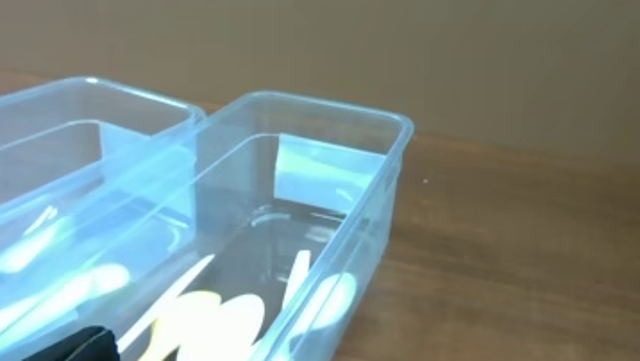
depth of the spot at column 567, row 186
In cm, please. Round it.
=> 53
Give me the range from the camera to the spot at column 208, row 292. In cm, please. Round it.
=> 39
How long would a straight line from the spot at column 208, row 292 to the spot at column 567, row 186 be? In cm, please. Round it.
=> 35
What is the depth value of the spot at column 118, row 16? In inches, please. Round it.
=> 26
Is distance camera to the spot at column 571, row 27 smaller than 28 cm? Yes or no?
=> no
